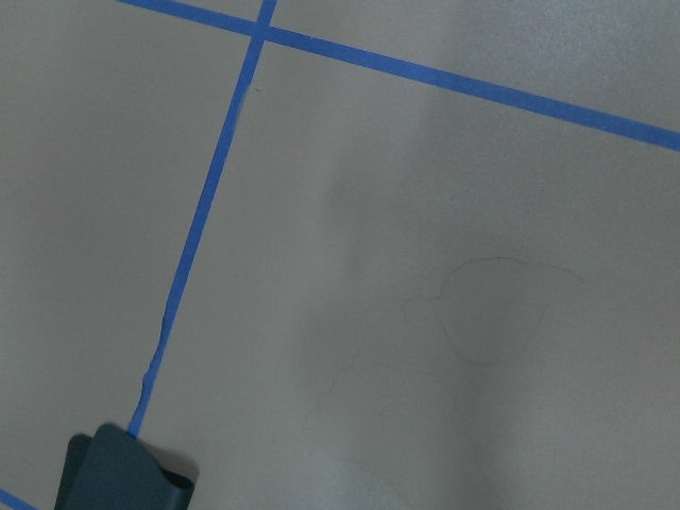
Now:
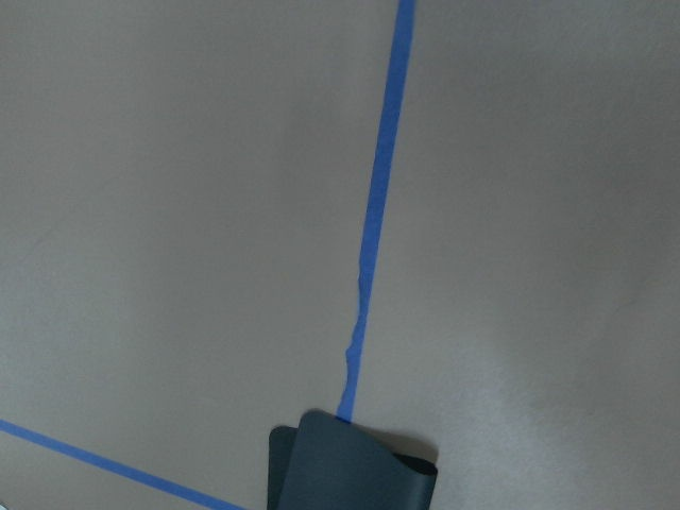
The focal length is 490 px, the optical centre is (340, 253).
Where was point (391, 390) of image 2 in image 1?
[172, 414]
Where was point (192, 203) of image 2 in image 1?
[49, 234]
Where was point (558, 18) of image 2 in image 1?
[324, 153]
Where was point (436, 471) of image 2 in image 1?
[192, 486]
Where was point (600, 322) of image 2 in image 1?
[328, 379]
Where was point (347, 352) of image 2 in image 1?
[144, 376]
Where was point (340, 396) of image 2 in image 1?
[132, 414]
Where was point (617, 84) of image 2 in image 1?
[356, 206]
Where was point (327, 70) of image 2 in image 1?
[168, 155]
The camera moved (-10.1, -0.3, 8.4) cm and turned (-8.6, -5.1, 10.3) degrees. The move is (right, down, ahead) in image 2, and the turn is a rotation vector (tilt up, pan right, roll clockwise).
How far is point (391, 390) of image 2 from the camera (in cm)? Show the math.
In image 1: (172, 414)
Lens distortion: small
Corrected for the turn = (172, 414) rotated by (8.6, 5.1, -10.3) degrees = (248, 355)
Shift in x = 248 - 391 = -143 px
Pixels from centre = 248 - 340 = -92 px
Depth = (focal length * move right - pixels from centre * move ahead) / shift = (490 * (-10.1) - (-92) * 8.4) / (-143) = (-4949 - (-772.8)) / (-143) = -4176.2 / (-143) = 29.2 cm
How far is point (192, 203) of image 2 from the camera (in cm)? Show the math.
In image 1: (49, 234)
Lens distortion: small
Corrected for the turn = (49, 234) rotated by (8.6, 5.1, -10.3) degrees = (98, 209)
Shift in x = 98 - 192 = -94 px
Pixels from centre = 98 - 340 = -242 px
Depth = (focal length * move right - pixels from centre * move ahead) / shift = (490 * (-10.1) - (-242) * 8.4) / (-94) = (-4949 - (-2032.8)) / (-94) = -2916.2 / (-94) = 31.0 cm
